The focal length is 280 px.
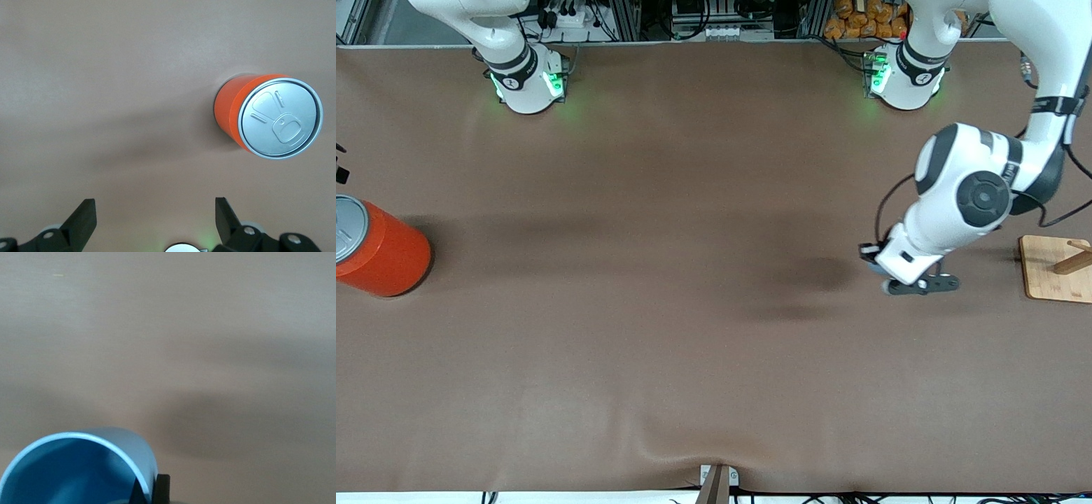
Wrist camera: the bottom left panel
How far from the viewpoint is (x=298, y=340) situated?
31.3cm

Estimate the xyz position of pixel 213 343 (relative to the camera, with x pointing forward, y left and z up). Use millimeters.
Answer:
(313, -51, 38)

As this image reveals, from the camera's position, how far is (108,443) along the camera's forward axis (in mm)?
146

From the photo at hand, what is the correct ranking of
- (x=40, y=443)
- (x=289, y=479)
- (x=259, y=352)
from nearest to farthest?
(x=40, y=443)
(x=259, y=352)
(x=289, y=479)

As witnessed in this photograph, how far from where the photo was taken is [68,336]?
309 millimetres

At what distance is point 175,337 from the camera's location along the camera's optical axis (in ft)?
1.021

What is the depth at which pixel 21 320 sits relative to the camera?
0.306 m

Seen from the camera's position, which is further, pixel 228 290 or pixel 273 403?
pixel 273 403

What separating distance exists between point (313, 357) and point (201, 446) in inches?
6.59

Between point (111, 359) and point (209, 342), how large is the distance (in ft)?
0.365

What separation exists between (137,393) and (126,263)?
0.141 metres

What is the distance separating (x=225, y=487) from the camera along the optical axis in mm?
348

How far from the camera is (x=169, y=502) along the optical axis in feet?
0.423

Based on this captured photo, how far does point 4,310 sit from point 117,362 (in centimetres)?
13.3

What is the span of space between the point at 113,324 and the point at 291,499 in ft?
1.037

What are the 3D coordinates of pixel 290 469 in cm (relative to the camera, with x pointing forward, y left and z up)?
(34.4, -15.8, -11.8)

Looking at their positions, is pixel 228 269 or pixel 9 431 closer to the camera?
pixel 228 269

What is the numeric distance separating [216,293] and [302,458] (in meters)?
0.230

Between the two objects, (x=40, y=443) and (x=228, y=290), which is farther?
(x=228, y=290)

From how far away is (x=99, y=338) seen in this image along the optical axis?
310 mm

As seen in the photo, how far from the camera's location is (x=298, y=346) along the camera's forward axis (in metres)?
0.315

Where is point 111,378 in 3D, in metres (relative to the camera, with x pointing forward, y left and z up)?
(0.319, 0.065, -0.002)

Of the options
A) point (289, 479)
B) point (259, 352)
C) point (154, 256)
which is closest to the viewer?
point (154, 256)
